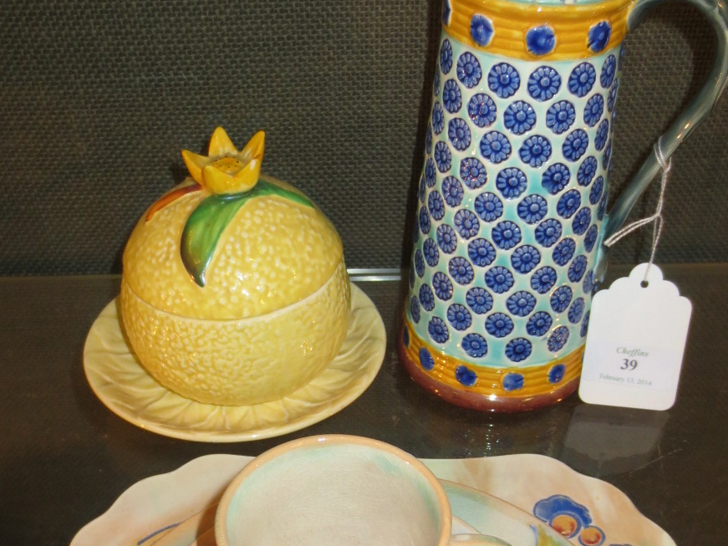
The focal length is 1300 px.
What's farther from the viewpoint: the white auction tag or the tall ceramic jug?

the white auction tag

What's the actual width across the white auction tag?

39 millimetres

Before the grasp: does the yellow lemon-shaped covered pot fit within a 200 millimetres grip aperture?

yes

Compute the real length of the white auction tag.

59 millimetres

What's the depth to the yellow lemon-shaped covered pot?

474 millimetres

